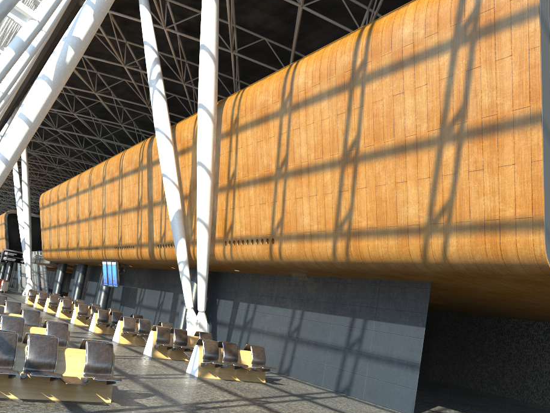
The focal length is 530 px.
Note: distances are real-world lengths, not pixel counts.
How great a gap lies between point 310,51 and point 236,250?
69.1 feet

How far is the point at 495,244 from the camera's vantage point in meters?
8.75

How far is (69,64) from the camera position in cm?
1432

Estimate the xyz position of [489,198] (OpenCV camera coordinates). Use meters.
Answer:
(3.59, -0.13, 8.87)

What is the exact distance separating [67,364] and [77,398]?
516 millimetres

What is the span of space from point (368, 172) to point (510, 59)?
358cm

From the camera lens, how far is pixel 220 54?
35.8 metres

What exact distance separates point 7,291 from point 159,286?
2931 centimetres

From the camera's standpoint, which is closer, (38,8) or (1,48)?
(38,8)

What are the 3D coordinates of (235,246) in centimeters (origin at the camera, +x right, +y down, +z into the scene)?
(-121, 122, 1613)

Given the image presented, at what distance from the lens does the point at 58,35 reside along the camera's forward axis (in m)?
29.1

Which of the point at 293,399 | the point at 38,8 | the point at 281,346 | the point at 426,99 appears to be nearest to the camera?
the point at 38,8

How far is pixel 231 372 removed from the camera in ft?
41.4

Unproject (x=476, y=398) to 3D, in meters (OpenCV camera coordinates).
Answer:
(7.09, 6.73, 18.00)

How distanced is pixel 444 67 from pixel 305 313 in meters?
8.33

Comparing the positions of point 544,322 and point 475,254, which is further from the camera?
point 544,322

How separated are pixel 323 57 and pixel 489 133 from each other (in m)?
5.05

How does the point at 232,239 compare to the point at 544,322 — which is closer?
the point at 232,239

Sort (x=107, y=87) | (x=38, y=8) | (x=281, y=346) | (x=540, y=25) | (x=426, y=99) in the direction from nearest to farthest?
1. (x=38, y=8)
2. (x=540, y=25)
3. (x=426, y=99)
4. (x=281, y=346)
5. (x=107, y=87)

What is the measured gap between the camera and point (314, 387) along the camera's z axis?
1358cm

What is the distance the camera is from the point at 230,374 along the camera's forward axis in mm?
12581

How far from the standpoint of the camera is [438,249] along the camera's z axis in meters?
9.75

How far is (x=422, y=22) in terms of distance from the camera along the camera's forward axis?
10.2 m
